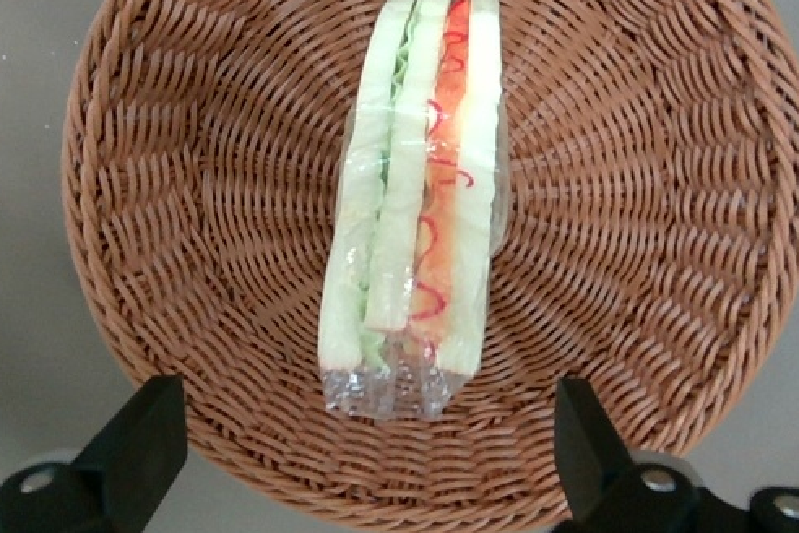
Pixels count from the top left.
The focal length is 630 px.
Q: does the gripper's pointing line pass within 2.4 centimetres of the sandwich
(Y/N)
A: N
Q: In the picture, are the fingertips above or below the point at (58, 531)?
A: above
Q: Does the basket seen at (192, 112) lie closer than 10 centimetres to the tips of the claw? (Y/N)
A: N
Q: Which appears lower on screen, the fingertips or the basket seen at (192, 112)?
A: the fingertips
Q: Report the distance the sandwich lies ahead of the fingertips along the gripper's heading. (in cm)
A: 4.1
